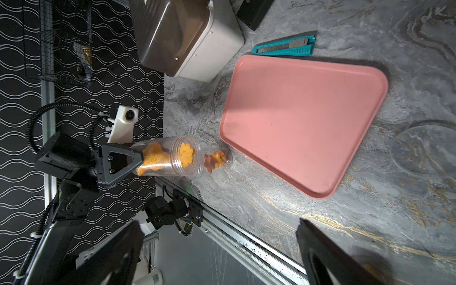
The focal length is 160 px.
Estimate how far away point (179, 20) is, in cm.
31.5
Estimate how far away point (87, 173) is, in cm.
33.9
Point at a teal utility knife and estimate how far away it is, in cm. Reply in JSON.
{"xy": [296, 45], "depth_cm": 31.0}
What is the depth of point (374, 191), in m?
0.24
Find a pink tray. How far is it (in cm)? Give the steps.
Position in the image: (301, 108)
Edges: (233, 73), (360, 141)
Size in the image = √((360 − 233)² + (141 − 73)²) = 144 px
True size ≈ 31.3 cm
Distance = focal length × true size / size in the image = 160 × 31.3 / 144 = 34.8 cm
